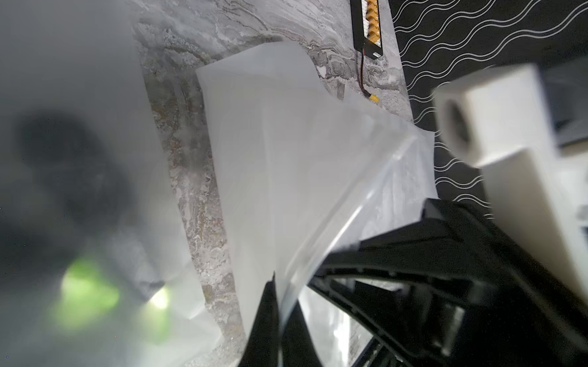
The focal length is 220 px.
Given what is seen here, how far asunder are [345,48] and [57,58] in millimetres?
371

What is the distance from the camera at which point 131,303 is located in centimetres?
15.3

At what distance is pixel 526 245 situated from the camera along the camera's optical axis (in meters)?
0.12

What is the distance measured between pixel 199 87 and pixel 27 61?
0.383 feet

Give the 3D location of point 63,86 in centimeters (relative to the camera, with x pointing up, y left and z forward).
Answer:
(6.5, 16.7, 14.7)

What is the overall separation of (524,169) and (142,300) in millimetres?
230

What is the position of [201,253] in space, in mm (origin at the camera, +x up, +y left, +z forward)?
(-61, 87, 207)

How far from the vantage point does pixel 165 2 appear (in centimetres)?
19.4

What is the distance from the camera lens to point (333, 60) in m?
0.35

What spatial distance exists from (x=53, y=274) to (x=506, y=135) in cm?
25.4

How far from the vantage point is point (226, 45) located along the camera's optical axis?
23.2 cm

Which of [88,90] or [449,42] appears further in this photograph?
[449,42]

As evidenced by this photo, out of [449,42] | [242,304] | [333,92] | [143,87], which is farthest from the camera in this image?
[449,42]

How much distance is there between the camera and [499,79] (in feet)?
0.33

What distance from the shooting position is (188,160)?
202mm

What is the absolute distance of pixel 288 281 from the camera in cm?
9.2

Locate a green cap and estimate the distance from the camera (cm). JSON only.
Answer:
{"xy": [87, 291], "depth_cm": 14.1}

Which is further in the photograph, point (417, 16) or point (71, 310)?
point (417, 16)
